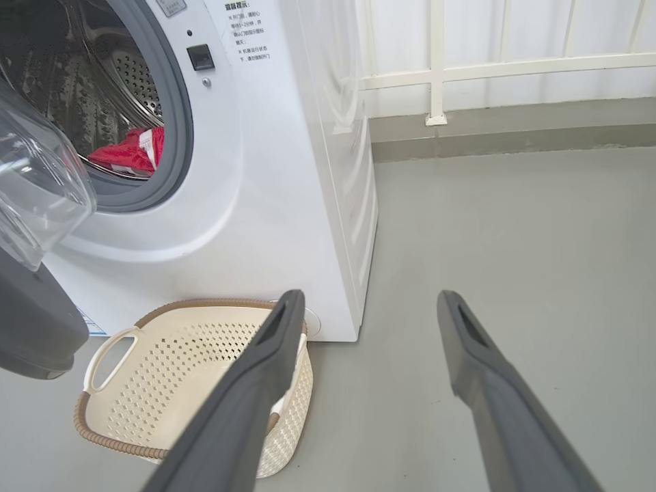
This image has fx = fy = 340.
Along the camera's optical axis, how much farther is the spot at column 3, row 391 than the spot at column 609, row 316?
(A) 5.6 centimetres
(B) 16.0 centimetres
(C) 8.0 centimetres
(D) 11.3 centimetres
(B)
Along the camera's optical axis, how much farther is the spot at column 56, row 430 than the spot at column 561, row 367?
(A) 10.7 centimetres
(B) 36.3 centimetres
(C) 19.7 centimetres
(A)
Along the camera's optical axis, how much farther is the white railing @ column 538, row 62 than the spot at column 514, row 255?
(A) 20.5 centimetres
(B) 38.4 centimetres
(B)
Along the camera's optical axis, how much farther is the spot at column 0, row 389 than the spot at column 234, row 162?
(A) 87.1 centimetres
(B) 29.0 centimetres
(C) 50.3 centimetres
(B)
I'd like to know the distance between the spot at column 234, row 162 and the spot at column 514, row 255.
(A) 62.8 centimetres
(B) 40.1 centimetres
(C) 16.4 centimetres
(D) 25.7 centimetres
(A)
